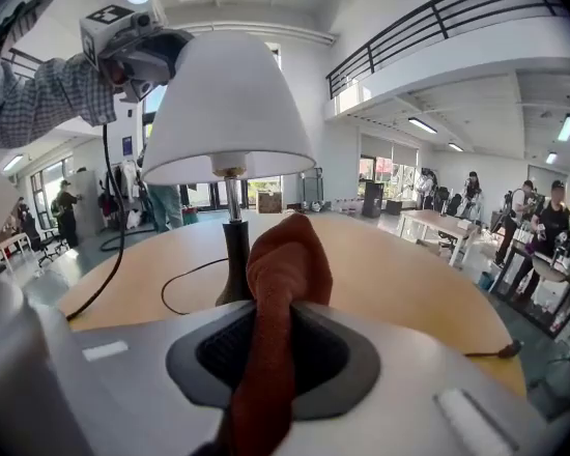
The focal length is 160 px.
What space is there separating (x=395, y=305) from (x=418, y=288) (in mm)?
78

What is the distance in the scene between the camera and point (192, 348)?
0.046 meters

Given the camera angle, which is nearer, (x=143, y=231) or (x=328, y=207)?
(x=143, y=231)

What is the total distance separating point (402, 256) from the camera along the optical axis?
1.124 ft

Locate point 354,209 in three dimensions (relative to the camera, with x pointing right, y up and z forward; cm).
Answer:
(184.3, 47.3, 394.3)

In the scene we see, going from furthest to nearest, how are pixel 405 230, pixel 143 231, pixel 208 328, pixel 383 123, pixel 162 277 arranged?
pixel 383 123, pixel 143 231, pixel 405 230, pixel 162 277, pixel 208 328

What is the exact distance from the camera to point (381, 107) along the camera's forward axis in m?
2.296

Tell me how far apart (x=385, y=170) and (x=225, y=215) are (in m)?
4.506

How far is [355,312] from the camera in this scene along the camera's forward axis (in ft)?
0.654

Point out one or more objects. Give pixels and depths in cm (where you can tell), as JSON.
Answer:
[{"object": "red-brown cloth", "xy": [286, 265]}, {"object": "round wooden table", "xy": [415, 277], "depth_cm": 26.3}, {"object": "white shade", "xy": [228, 111]}]

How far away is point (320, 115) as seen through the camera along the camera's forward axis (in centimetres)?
318.7

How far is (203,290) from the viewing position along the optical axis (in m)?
0.242

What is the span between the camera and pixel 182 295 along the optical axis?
0.224 metres

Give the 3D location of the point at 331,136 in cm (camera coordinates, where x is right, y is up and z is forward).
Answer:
(112.6, 220.3, 339.8)

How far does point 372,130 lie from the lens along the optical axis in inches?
135.70

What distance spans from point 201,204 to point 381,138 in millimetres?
5054

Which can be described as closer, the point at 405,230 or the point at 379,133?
the point at 405,230

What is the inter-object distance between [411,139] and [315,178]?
3.242m
